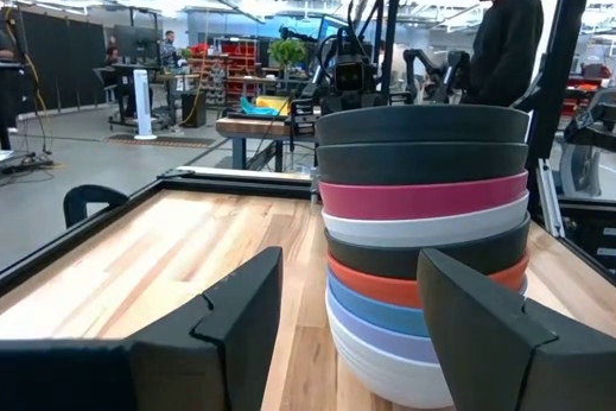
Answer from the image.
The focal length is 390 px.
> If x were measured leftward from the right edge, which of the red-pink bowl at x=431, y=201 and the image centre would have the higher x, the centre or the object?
The centre.
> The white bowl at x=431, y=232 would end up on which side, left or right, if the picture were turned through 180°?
Left.
